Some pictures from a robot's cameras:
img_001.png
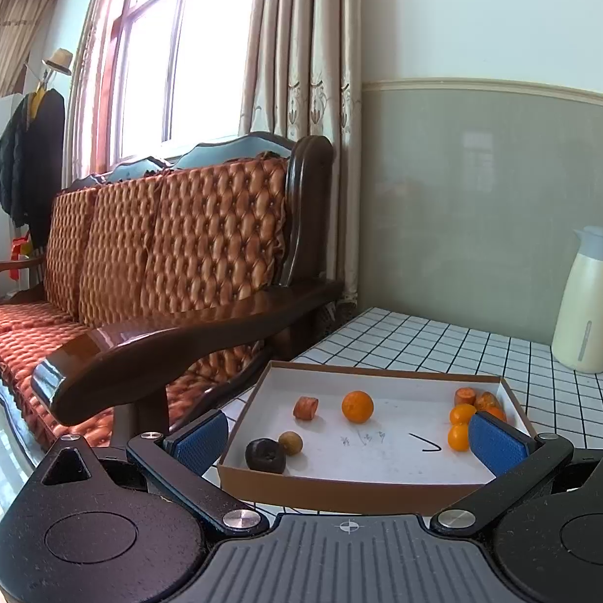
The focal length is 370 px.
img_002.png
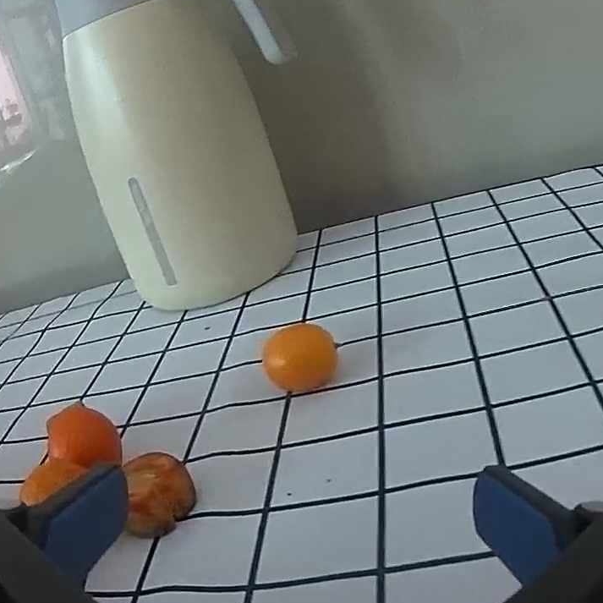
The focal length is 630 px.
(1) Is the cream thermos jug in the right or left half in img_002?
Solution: left
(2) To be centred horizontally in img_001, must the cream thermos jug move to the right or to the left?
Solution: left
